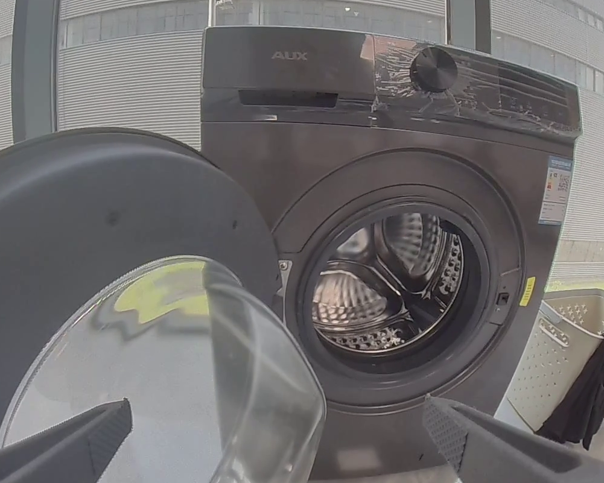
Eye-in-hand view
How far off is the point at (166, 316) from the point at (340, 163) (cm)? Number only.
29.4
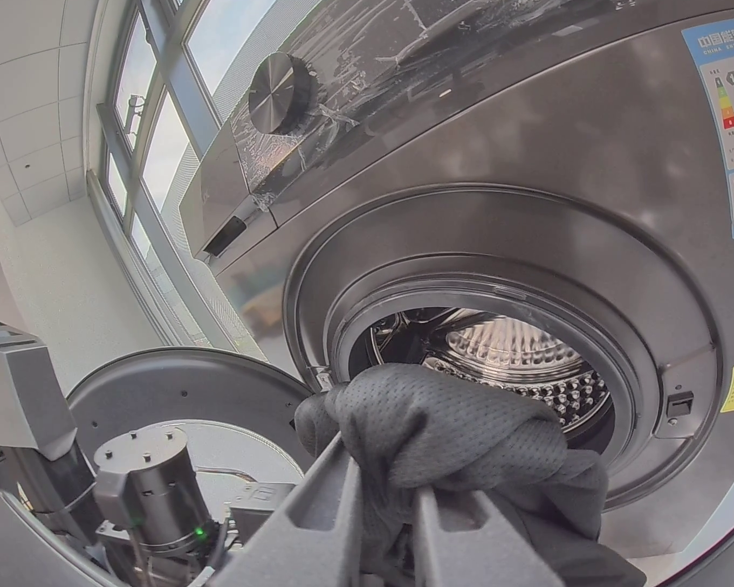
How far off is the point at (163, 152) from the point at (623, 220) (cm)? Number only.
238.5
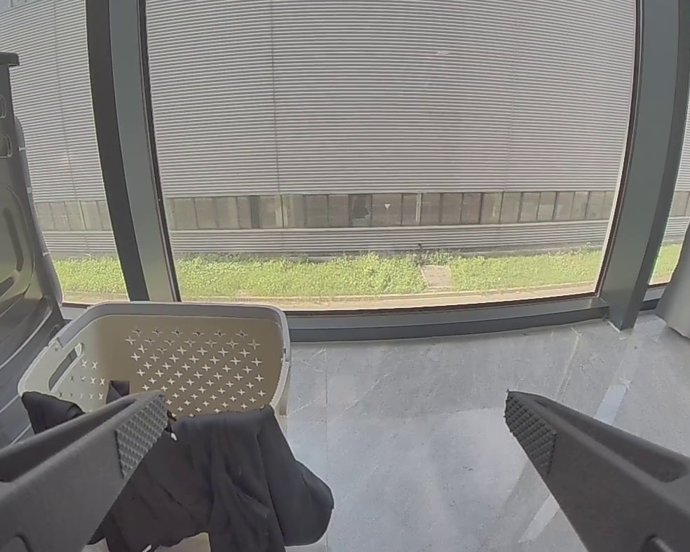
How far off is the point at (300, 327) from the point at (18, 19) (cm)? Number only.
127.1
